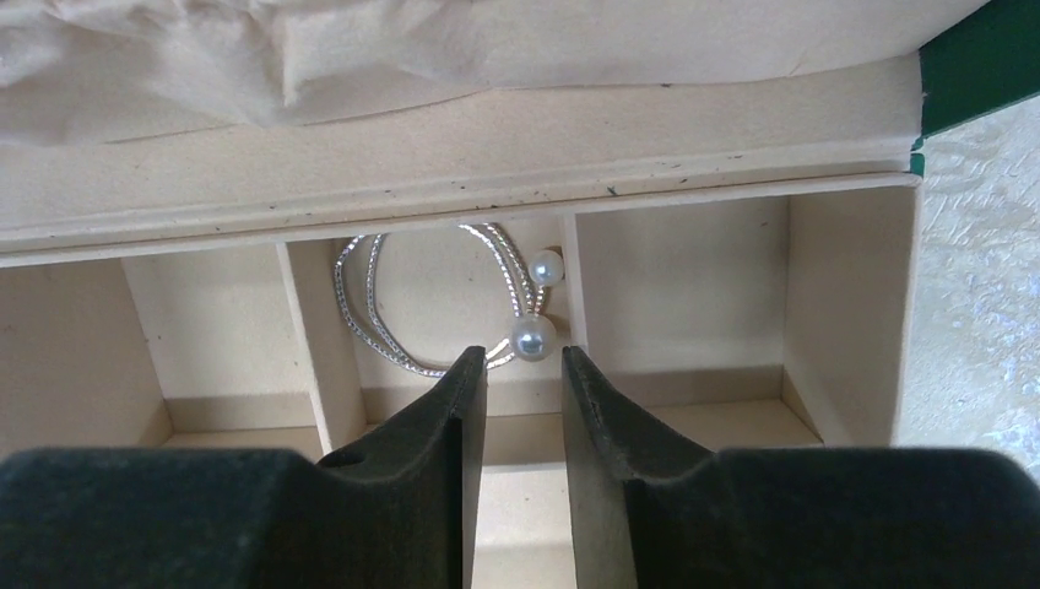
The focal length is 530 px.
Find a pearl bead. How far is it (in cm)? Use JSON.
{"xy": [532, 336], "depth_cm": 17.7}
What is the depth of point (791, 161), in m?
0.11
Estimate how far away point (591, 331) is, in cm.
18.0
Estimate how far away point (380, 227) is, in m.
0.11
